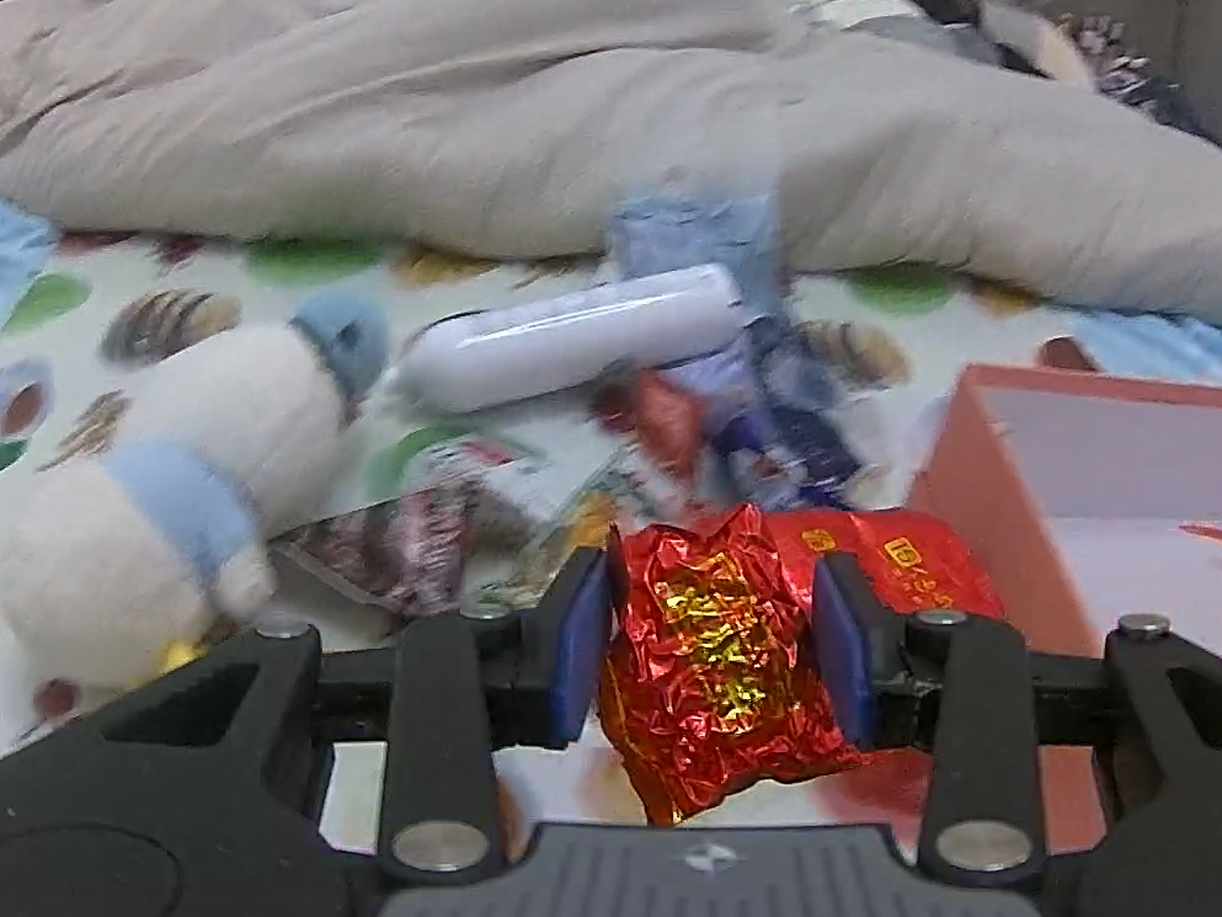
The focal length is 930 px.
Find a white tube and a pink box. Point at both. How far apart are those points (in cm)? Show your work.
White tube: at (480, 360), depth ≈ 54.6 cm
Pink box: at (1068, 481), depth ≈ 57.6 cm
Gap in the image plane ≈ 38.5 cm
Depth gap = 57.6 − 54.6 = 3.0 cm
Distance = √(gap in the image plane² + depth gap²) = √(38.5² + 3.0²) = 38.6 cm
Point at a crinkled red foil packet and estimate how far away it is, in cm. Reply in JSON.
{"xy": [713, 693], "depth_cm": 14.0}
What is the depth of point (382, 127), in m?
0.668
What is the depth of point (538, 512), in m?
0.496
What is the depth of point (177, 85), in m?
0.663
